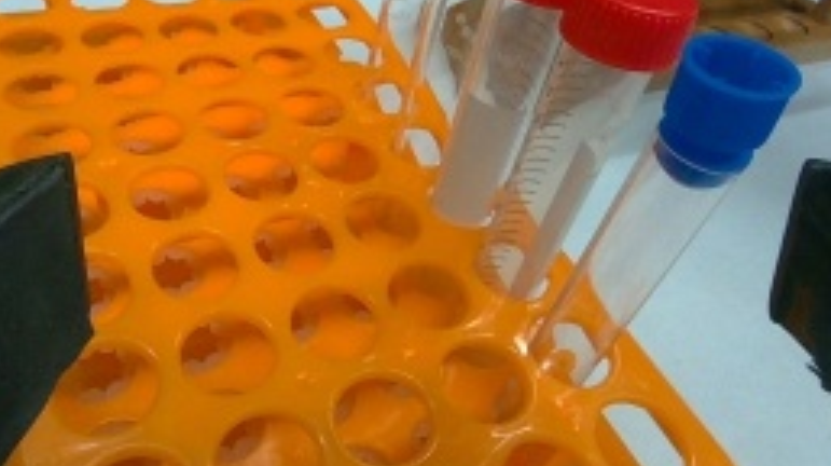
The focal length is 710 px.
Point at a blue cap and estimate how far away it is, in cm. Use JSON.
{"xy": [735, 82], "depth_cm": 10.3}
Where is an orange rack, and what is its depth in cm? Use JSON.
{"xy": [308, 399], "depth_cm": 13.0}
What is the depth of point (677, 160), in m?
0.107
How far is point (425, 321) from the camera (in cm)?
15.4
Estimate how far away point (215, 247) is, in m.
0.156
